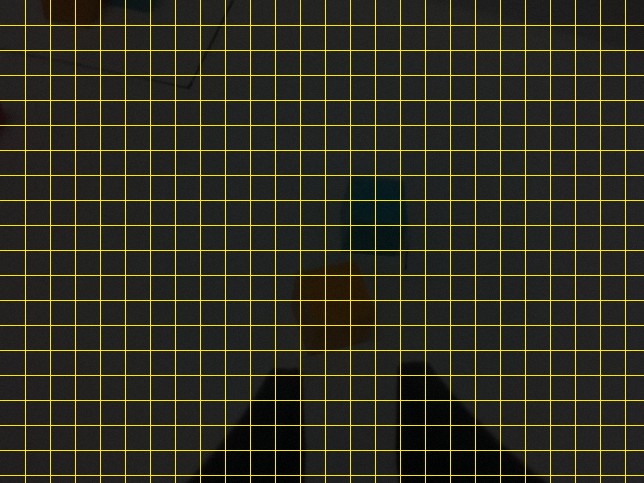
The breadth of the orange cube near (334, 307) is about 51 mm.
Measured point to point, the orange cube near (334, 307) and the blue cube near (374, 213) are 82 mm apart.
